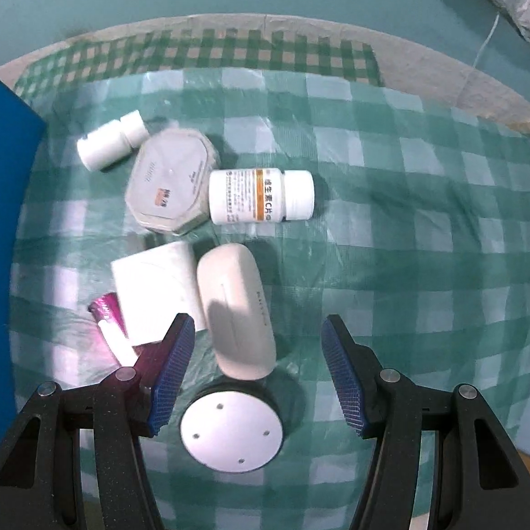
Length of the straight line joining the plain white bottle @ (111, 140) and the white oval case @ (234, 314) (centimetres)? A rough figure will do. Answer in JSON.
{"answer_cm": 14}
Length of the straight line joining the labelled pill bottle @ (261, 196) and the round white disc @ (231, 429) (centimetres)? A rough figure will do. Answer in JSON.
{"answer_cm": 13}
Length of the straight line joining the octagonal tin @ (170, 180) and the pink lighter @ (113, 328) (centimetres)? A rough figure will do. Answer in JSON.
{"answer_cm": 10}
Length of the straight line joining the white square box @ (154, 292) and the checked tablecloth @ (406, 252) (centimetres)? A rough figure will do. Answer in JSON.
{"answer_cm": 16}
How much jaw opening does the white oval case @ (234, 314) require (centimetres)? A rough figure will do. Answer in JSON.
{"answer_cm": 3}
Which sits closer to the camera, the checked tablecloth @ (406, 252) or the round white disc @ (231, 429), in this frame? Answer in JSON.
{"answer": "round white disc"}
